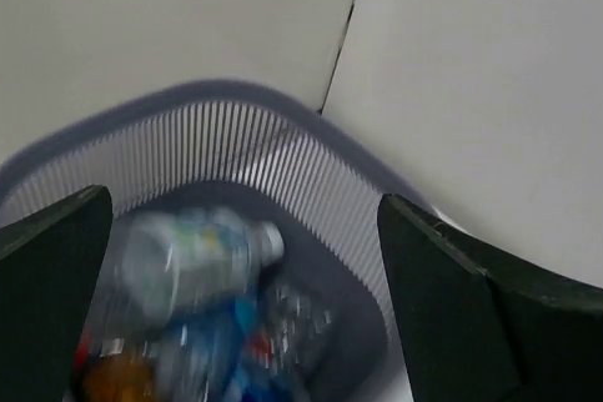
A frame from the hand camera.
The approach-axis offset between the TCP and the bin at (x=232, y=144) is 18.8 centimetres.
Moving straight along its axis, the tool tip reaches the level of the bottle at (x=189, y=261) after 9.6 centimetres.
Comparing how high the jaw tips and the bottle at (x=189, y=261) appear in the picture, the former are higher.
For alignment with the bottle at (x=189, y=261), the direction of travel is left.
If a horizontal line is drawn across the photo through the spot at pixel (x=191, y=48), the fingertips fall below it.
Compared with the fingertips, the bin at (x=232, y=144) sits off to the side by 2.1 centimetres to the left.
